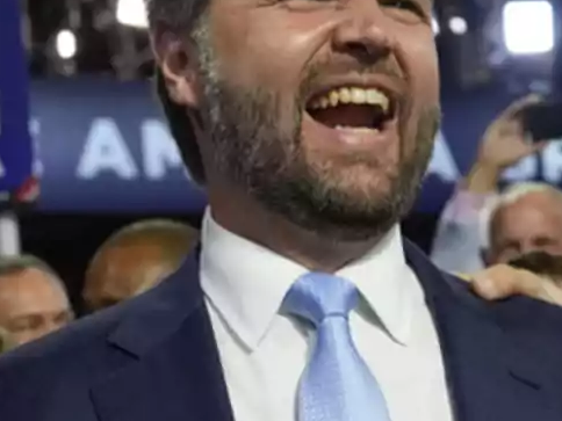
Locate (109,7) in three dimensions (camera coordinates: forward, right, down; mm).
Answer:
(12077, -1062, -1259)

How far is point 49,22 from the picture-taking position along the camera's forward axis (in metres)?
12.0

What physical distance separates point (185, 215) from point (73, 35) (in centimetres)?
136

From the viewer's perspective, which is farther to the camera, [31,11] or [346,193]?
[31,11]

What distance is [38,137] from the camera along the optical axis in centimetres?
1188

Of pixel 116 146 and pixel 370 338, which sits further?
pixel 116 146

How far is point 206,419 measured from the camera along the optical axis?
1.53 metres

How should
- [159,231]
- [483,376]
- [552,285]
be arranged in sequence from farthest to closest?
[159,231]
[552,285]
[483,376]

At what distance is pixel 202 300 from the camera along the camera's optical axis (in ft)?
5.37

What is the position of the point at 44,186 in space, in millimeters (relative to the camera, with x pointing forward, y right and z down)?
(11961, -1453, -150)

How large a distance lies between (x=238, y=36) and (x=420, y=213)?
36.2 feet

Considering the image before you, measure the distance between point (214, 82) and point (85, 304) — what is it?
2453 millimetres

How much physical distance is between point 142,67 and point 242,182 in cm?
1053

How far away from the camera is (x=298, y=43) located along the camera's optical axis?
5.28 ft

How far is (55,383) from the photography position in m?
1.56

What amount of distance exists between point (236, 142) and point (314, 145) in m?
0.07

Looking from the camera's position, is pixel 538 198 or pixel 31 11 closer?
pixel 538 198

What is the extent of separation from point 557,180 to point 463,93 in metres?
0.81

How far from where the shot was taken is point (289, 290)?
5.25ft

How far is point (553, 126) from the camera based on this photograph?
4.38 meters

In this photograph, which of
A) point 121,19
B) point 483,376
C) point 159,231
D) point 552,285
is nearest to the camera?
point 483,376

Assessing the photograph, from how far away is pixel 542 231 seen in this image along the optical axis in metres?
3.80

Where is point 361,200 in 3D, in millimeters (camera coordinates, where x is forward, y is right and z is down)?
(1576, 66, -8)
